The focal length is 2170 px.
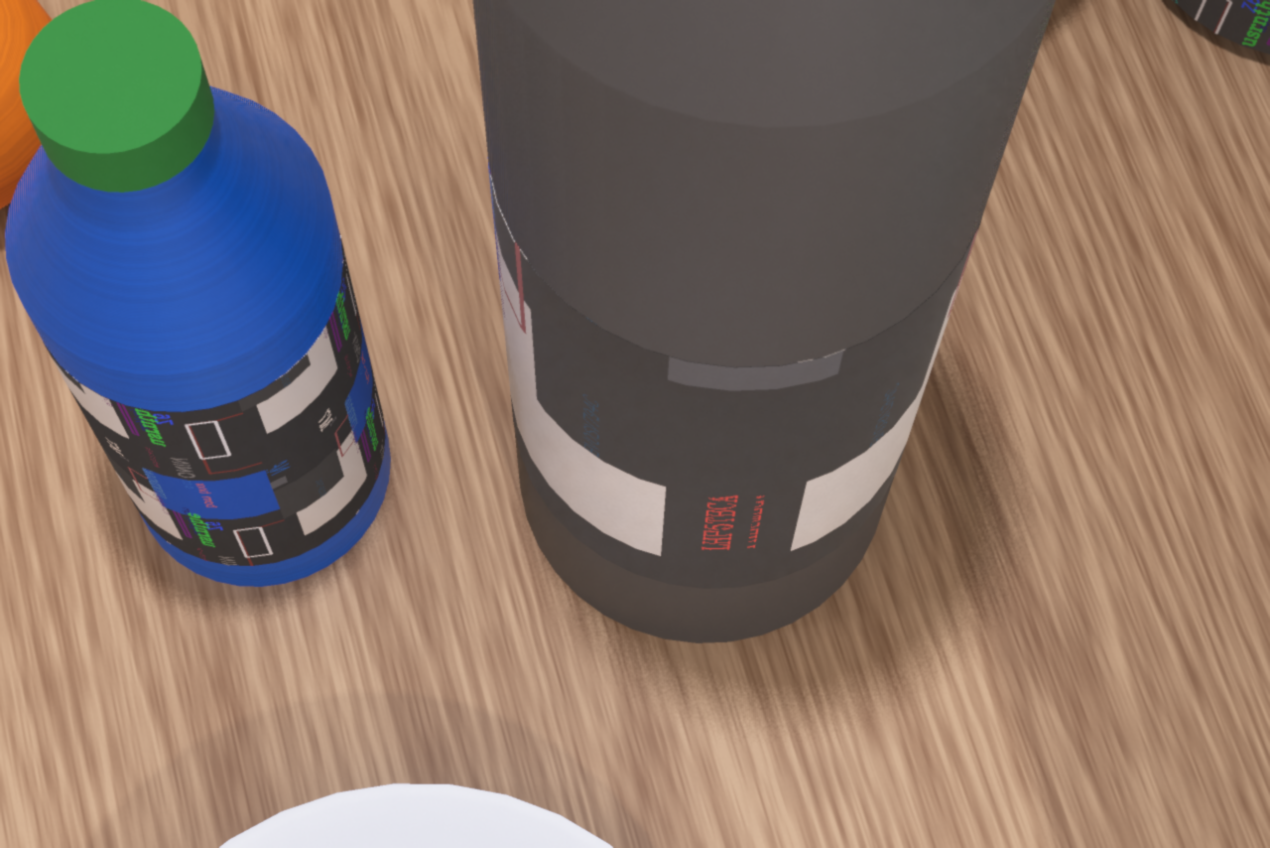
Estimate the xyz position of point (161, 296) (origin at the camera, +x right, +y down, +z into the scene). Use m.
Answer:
(-0.084, -0.023, 0.384)

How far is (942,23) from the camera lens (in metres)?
0.285

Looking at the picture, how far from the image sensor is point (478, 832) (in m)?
0.470

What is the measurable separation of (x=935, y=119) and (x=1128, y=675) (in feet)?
0.779

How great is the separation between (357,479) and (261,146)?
0.113 metres

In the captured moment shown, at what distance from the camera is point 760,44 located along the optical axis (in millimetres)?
280

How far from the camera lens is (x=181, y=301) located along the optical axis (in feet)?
1.263

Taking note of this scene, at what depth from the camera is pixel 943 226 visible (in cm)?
33.8

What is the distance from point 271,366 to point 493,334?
12.9 centimetres

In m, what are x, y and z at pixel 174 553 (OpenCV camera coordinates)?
(-0.107, 0.030, 0.502)

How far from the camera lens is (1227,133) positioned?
1.828 feet

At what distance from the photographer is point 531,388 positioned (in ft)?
1.379

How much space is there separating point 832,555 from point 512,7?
8.07 inches

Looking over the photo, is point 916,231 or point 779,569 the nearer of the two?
point 916,231

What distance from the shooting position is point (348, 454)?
470mm

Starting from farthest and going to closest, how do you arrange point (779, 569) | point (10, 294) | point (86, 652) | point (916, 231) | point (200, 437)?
1. point (10, 294)
2. point (86, 652)
3. point (779, 569)
4. point (200, 437)
5. point (916, 231)

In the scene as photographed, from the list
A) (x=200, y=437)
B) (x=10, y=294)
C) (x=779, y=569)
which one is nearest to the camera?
(x=200, y=437)

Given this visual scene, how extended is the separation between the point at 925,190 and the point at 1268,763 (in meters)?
0.231

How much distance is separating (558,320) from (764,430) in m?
0.043

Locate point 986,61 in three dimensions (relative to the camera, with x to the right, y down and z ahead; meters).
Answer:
(0.047, -0.049, 0.292)

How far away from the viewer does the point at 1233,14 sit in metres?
0.552

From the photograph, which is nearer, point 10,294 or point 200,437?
point 200,437
